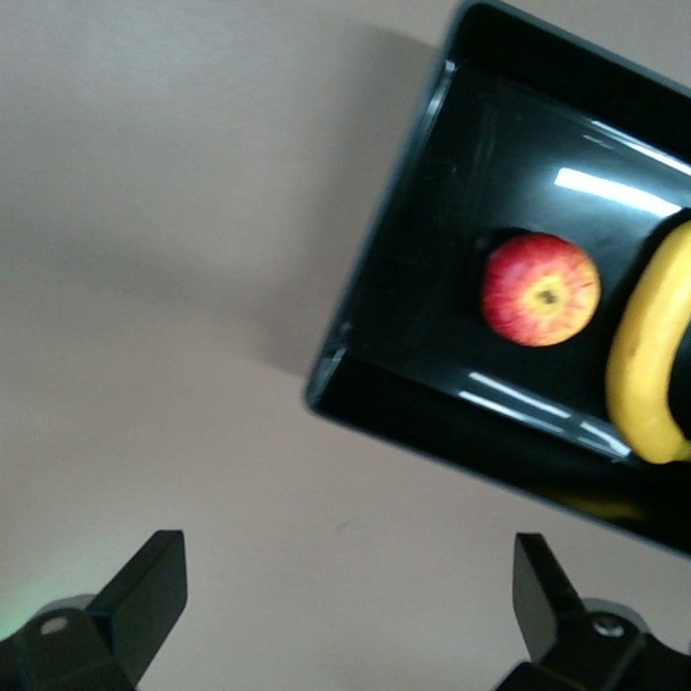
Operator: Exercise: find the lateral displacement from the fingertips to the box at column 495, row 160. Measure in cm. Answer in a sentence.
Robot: Seen from the wrist camera, the box at column 495, row 160 is offset from the fingertips by 8.6 centimetres to the right.
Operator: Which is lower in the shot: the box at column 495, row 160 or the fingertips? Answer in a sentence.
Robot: The fingertips are lower in the shot.
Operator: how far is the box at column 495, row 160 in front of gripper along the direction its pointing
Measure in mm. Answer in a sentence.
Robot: In the pointing direction, the distance still to close between the jaws and the box at column 495, row 160 is 234 millimetres.
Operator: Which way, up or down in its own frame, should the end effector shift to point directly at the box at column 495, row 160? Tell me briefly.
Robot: It's up.
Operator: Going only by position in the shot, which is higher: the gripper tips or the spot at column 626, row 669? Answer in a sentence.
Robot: The gripper tips are higher in the shot.
